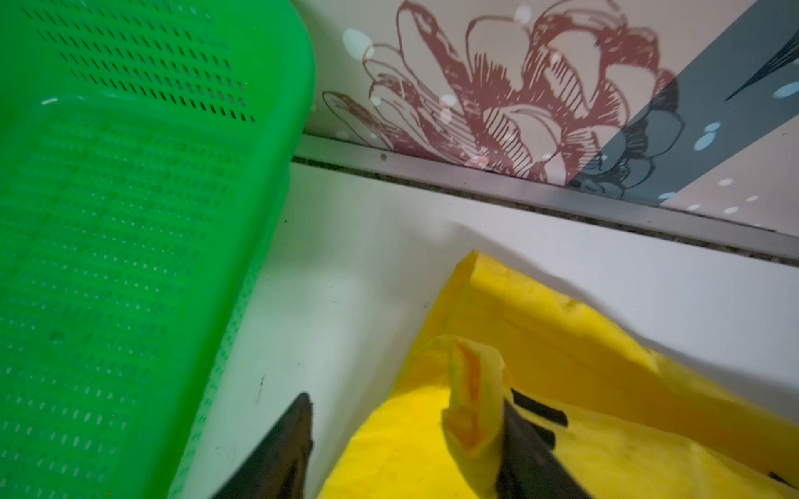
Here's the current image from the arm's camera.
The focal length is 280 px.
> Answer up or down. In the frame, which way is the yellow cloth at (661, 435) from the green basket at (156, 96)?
Down.
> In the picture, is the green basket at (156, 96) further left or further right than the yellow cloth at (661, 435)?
Left.
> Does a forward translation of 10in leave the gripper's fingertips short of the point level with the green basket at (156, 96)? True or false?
False.
